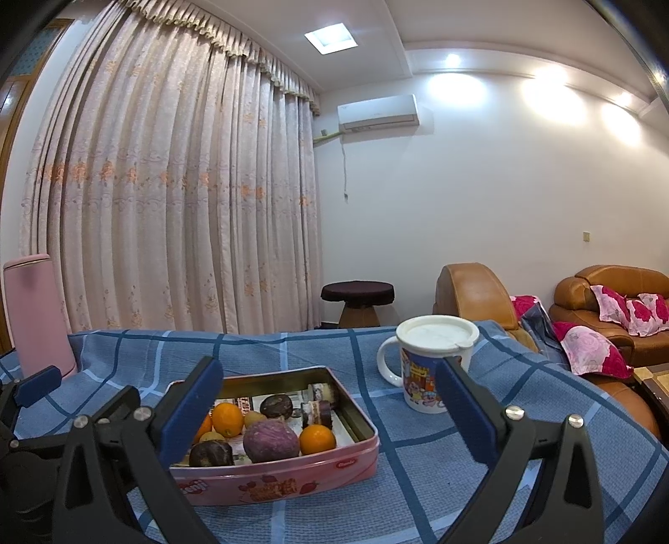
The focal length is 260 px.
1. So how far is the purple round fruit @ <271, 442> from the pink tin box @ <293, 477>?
3.5 cm
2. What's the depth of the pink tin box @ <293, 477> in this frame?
15.5 cm
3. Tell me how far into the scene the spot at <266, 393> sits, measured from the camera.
30.0 cm
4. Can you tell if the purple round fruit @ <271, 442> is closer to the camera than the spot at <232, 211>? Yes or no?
yes
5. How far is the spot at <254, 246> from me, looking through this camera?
179.8 cm
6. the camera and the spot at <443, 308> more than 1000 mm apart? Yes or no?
yes
